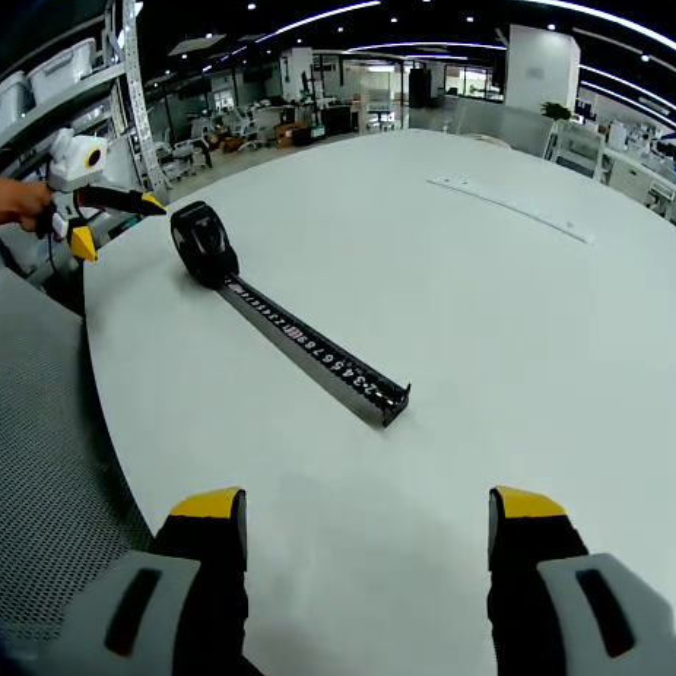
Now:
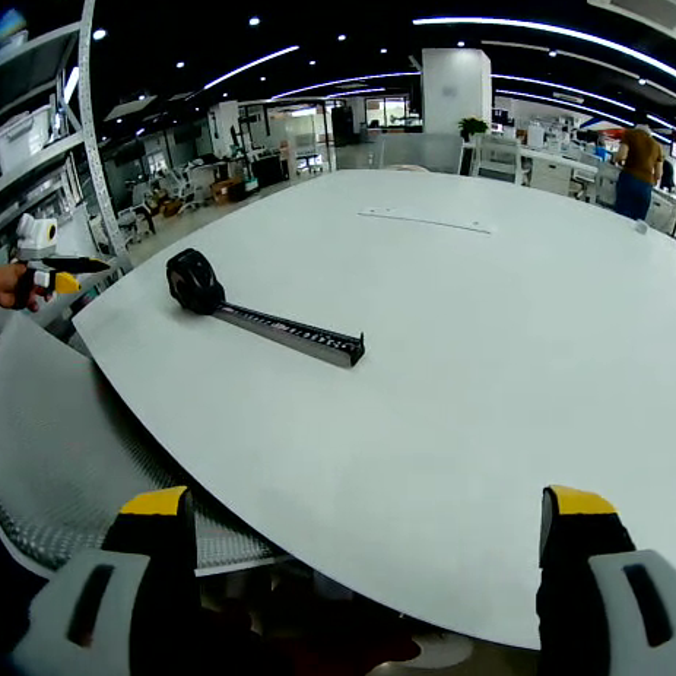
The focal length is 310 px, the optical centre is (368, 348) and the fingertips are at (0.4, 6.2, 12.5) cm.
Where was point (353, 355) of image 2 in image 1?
[388, 410]
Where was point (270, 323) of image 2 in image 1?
[284, 324]
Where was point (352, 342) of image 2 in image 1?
[393, 390]
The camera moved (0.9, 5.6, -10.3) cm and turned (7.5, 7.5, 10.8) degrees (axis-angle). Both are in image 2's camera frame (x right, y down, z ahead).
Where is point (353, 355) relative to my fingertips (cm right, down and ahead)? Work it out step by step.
Match in image 1: (388, 410)
Lens distortion: small
Corrected for the turn = (388, 410) rotated by (-7.5, -7.5, -10.8) degrees = (363, 452)
Shift in y = 452 - 355 = 97 px
Pixels from centre = 452 - 348 = 104 px
Depth = (focal length * move down - pixels from centre * move ahead) / shift = (310 * 5.6 - 104 * (-10.3)) / 97 = (1736 - (-1071.2)) / 97 = 2807.2 / 97 = 28.9 cm
Right of the camera = (x - centre x) * depth / focal length = (353 - 368) * 28.9 / 310 = -1.4 cm
Down from the camera = (y - centre y) * depth / focal length = (355 - 348) * 28.9 / 310 = 0.7 cm
Offset = (right, down, depth) - fingertips = (-1.4, 0.7, 28.9) - (0.4, 6.2, 12.5) = (-1.8, -5.5, 16.4) cm
Between the fingers? no
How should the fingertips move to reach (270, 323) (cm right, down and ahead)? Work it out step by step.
Match in image 1: (284, 324)
Lens distortion: small
Corrected for the turn = (284, 324) rotated by (-7.5, -7.5, -10.8) degrees = (239, 385)
Shift in y = 385 - 323 = 62 px
Pixels from centre = 385 - 348 = 37 px
Depth = (focal length * move down - pixels from centre * move ahead) / shift = (310 * 5.6 - 37 * (-10.3)) / 62 = (1736 - (-381.1)) / 62 = 2117.1 / 62 = 34.1 cm
Right of the camera: about -11.3 cm
Down from the camera: about -2.9 cm
Offset = (right, down, depth) - fingertips = (-11.3, -2.9, 34.1) - (0.4, 6.2, 12.5) = (-11.7, -9.1, 21.6) cm
Between the fingers? no
